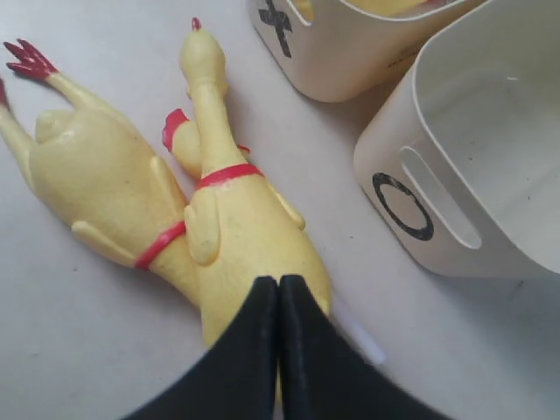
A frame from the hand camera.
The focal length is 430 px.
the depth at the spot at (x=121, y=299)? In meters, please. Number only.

0.340

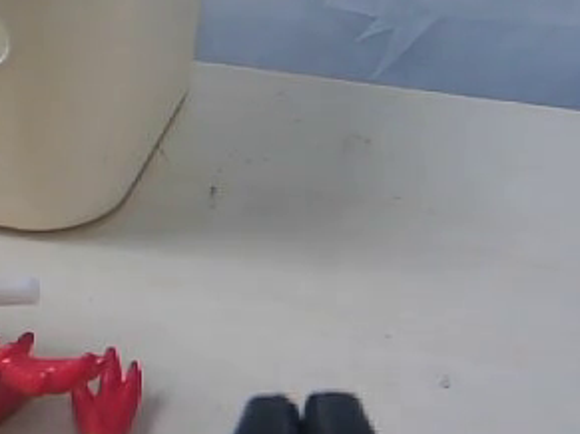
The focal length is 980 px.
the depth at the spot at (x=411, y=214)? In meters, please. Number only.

0.549

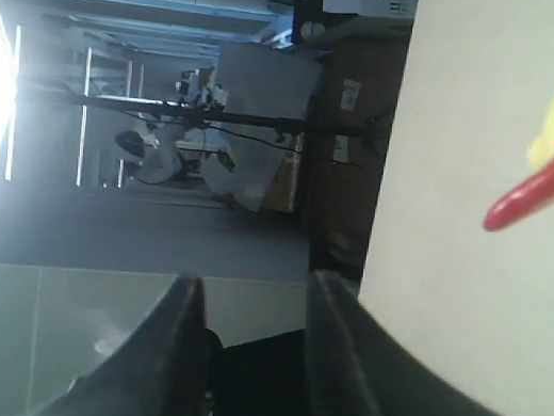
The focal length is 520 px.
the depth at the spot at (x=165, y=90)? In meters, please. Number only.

4.772

